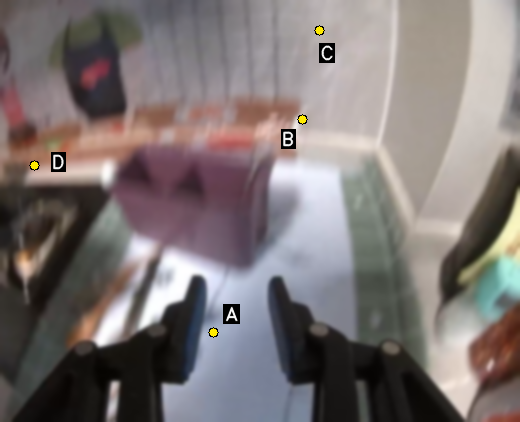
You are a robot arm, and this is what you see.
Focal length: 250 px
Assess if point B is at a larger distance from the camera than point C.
yes

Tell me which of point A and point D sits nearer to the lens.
Point A is nearer.

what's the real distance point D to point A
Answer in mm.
Around 768 mm, point to point.

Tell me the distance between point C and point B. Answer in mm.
Roughly 157 mm.

